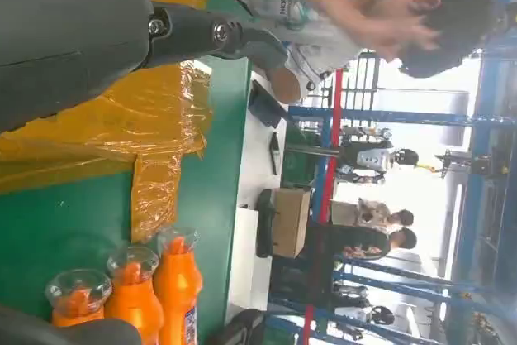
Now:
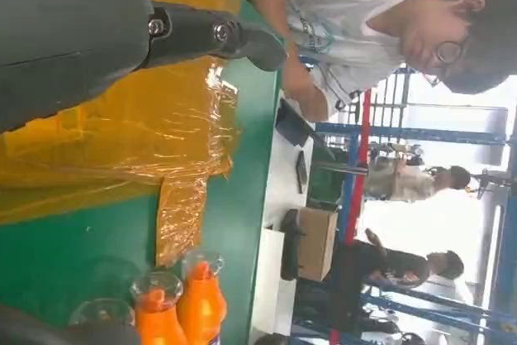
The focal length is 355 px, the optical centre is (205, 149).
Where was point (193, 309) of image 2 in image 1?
[169, 282]
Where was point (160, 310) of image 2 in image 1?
[137, 282]
